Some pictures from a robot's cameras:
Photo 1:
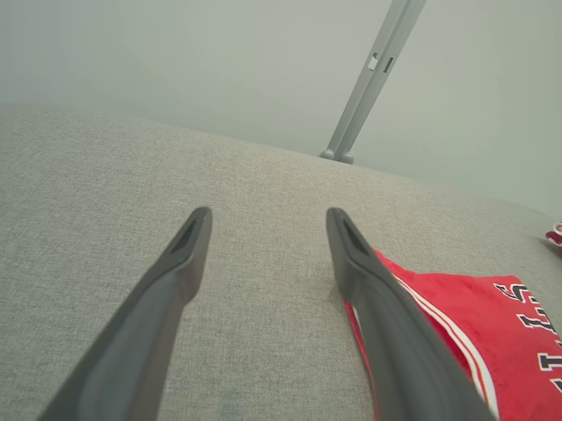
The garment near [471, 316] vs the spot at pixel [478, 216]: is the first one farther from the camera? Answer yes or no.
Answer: No
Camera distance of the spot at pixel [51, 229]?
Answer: 0.212 m
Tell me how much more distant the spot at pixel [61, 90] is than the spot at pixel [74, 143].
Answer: 0.284 m
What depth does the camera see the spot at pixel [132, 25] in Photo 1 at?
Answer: 0.534 m
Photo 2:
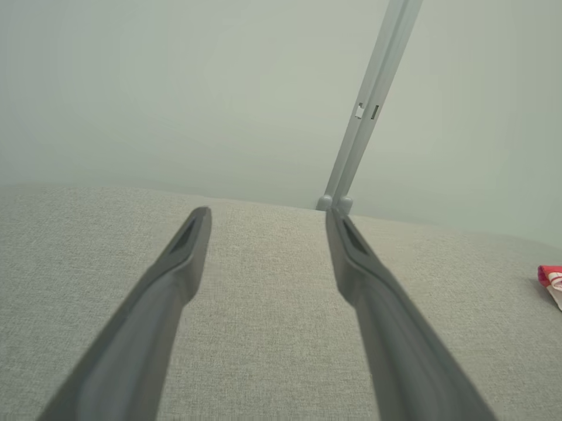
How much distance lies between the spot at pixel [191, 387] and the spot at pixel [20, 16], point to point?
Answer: 0.620 m
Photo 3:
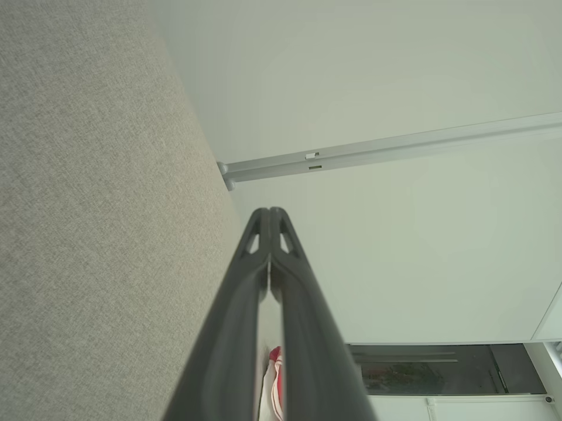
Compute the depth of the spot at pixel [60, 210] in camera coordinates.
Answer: 0.174 m
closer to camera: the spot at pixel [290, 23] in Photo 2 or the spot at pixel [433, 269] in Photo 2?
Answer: The spot at pixel [433, 269] in Photo 2
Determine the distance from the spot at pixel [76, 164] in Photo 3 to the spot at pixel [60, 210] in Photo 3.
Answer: 0.036 m
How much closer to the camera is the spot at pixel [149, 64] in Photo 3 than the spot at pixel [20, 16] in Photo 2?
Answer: 0.121 m
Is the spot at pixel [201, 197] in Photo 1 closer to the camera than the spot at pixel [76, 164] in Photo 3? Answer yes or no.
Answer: No
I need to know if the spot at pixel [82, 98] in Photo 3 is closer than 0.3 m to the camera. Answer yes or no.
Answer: Yes
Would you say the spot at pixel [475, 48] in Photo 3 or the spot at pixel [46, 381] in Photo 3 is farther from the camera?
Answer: The spot at pixel [475, 48] in Photo 3
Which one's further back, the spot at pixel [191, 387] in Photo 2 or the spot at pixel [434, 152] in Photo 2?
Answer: The spot at pixel [434, 152] in Photo 2
